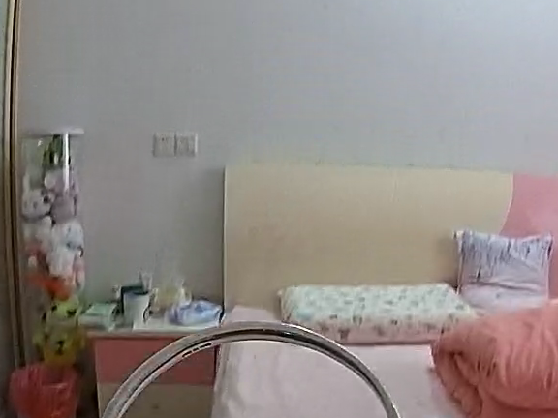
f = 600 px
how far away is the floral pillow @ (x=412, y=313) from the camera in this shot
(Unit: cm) ~193.7 centimetres
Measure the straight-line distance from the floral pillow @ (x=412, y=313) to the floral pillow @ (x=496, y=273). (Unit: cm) ~50.1 centimetres
